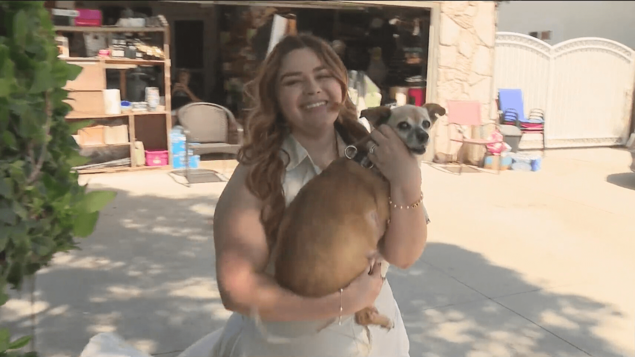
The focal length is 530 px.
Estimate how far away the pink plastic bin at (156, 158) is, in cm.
795.7
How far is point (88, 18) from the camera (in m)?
7.29
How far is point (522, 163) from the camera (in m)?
8.80
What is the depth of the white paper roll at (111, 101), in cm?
736.7
